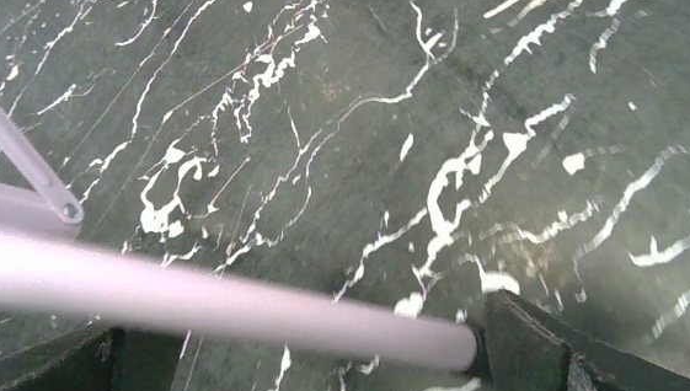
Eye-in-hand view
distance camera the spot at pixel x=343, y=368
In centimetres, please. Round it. It's 19 centimetres away.
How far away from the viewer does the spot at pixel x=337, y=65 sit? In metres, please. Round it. 0.22 metres or so.
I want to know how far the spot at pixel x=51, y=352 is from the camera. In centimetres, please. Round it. The spot at pixel x=51, y=352 sits about 10 centimetres away.
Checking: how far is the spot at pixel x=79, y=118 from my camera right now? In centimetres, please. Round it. 27 centimetres from the camera.
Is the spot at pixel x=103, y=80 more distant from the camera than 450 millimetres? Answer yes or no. no
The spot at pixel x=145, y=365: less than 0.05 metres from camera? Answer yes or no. no
